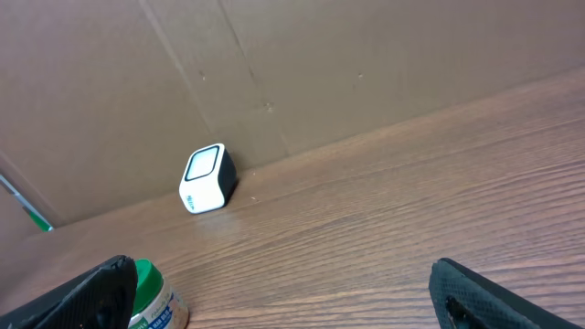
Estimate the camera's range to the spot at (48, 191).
0.863 metres

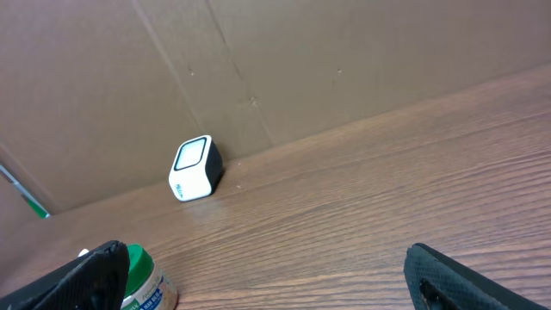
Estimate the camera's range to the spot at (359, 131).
0.556 metres

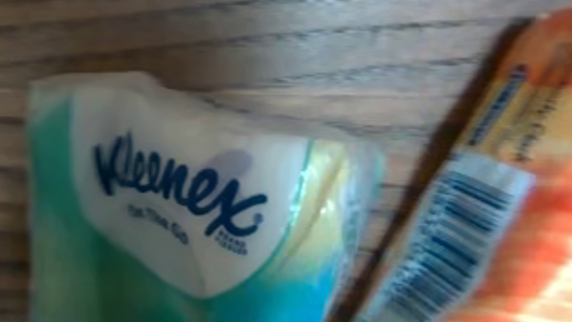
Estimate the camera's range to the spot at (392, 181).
0.110 metres

